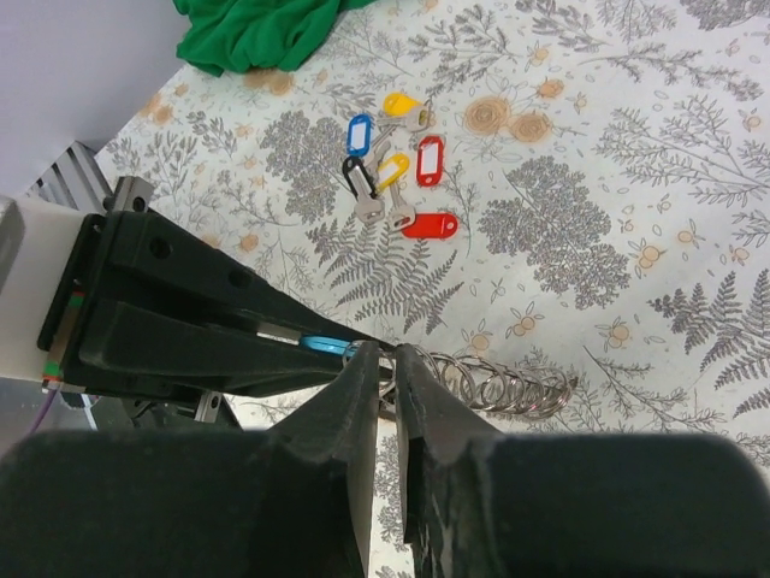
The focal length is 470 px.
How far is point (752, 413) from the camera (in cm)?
27.5
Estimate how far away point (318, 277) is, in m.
0.415
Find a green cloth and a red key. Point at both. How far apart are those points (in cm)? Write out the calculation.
Green cloth: at (234, 35), depth ≈ 49.3 cm
Red key: at (431, 225), depth ≈ 38.8 cm
Gap in the image plane ≈ 29.4 cm
Depth gap = 49.3 - 38.8 = 10.5 cm
Total distance = √(gap in the image plane² + depth gap²) = √(29.4² + 10.5²) = 31.2 cm
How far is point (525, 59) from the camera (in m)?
0.406
